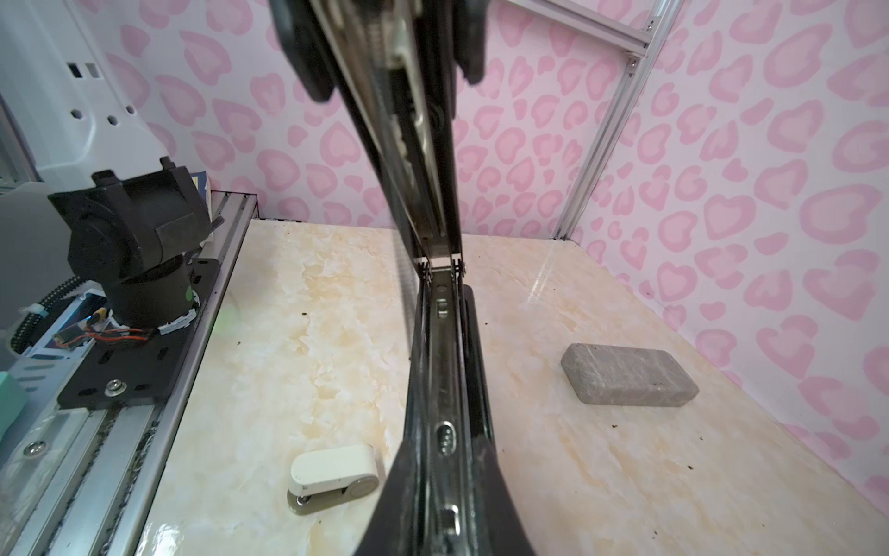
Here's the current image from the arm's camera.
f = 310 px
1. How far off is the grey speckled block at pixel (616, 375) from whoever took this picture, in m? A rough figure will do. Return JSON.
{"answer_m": 0.38}
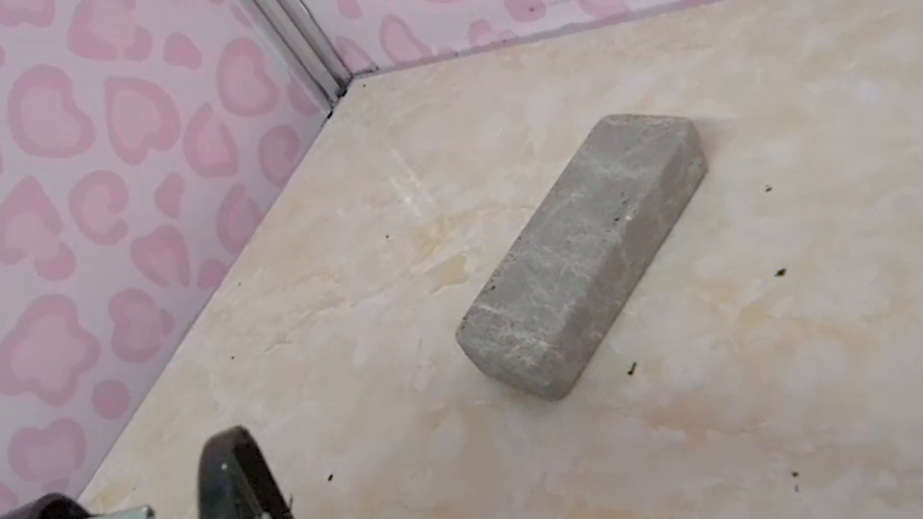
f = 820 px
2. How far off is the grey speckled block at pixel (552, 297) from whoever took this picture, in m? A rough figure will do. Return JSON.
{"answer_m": 0.42}
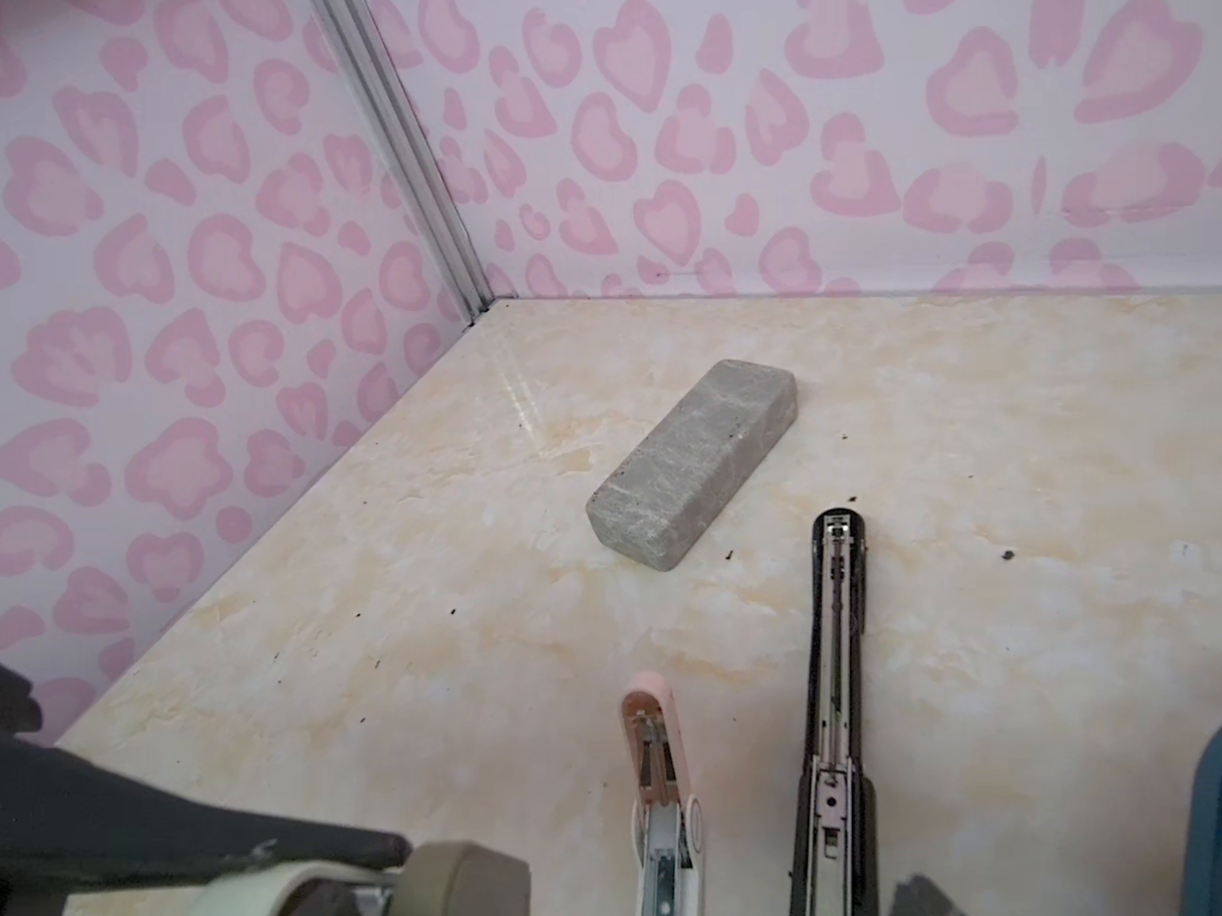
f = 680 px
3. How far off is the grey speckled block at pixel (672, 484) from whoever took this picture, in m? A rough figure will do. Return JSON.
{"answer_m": 0.42}
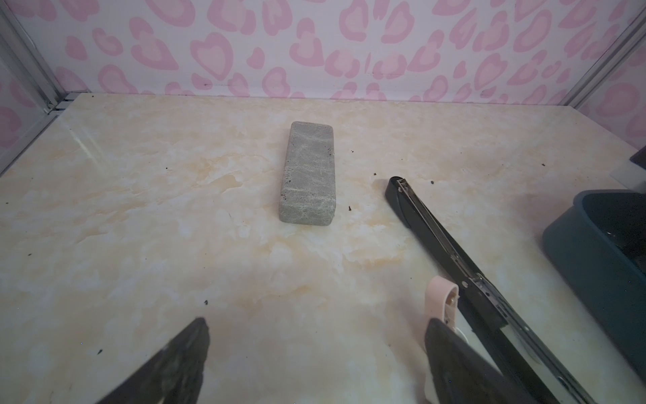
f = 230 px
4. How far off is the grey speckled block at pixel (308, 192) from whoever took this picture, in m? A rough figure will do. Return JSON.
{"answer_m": 0.26}
